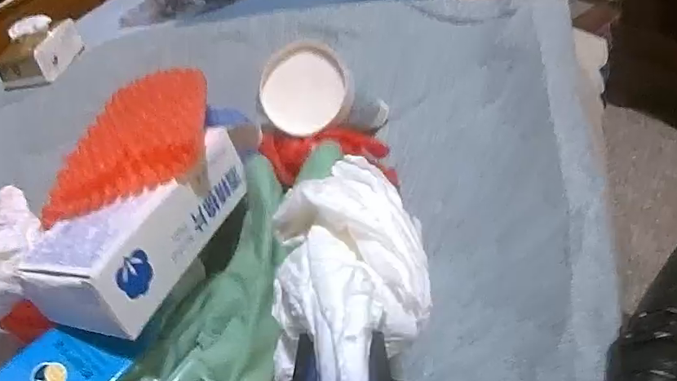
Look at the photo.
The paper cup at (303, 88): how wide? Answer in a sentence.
Width-wise, the paper cup at (303, 88) comes in at 5.1 cm.

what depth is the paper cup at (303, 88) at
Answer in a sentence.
The camera is separated from the paper cup at (303, 88) by 26.6 cm.

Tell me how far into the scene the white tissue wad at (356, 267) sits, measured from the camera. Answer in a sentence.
Seen from the camera, the white tissue wad at (356, 267) lies at a depth of 12.6 cm.

